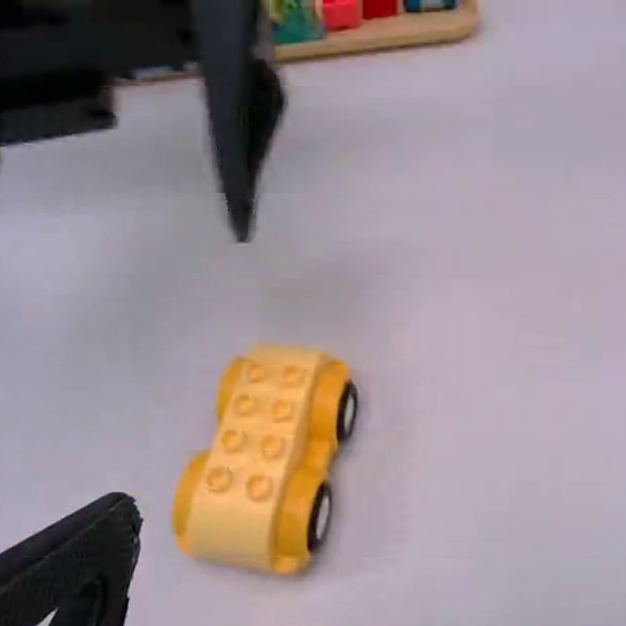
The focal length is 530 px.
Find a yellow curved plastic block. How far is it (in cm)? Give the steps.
Location: (255, 495)
Opposite edges: (238, 563), (292, 348)
Size in pixels = √((292 - 238)² + (563 - 348)²) = 222 px
Actual size ≈ 8.8 cm
Depth = focal length · actual size / size in pixels = 530 · 8.8 / 222 = 21.0 cm
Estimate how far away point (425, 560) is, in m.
0.217
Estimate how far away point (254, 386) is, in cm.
22.1
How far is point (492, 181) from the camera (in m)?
0.348
